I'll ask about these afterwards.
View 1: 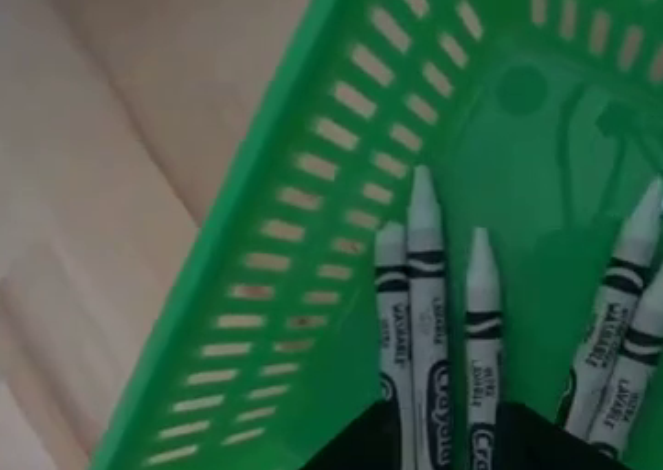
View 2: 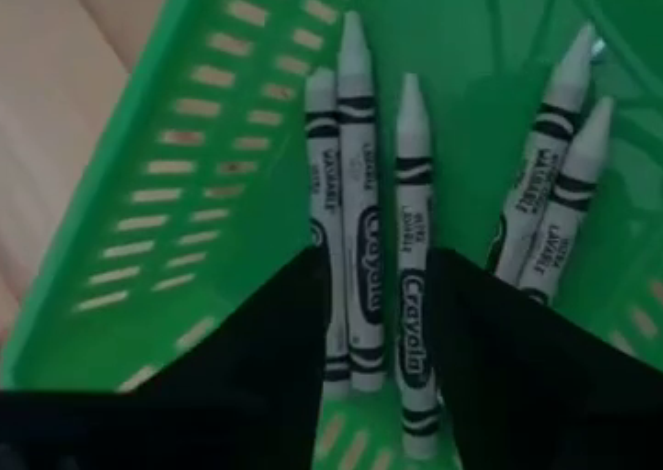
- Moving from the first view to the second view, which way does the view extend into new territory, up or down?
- down
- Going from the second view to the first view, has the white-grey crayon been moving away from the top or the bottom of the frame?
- the top
